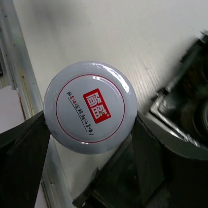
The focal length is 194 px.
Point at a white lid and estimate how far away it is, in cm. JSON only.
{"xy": [90, 107], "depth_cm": 12.4}
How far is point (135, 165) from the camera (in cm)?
31.8
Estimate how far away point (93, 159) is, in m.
0.335
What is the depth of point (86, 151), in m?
0.125
